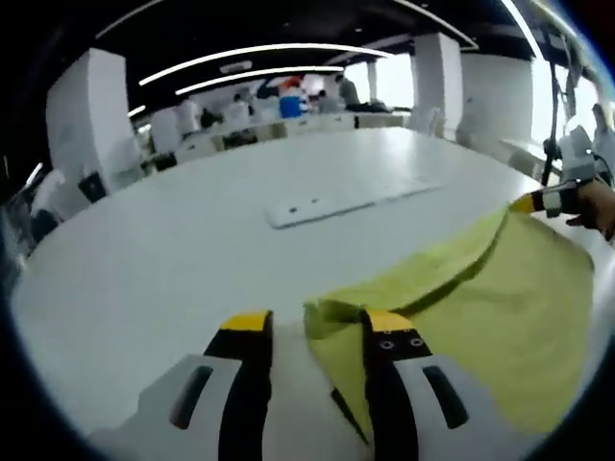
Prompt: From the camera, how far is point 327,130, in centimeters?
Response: Around 203.4 cm.

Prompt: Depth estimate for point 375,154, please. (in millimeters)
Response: Close to 462 mm.

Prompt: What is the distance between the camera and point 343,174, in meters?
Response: 0.352 m.

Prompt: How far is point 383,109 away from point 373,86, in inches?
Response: About 135.3 in apart.

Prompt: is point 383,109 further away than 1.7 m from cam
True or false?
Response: True.

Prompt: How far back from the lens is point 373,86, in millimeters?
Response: 4626 mm from the camera.

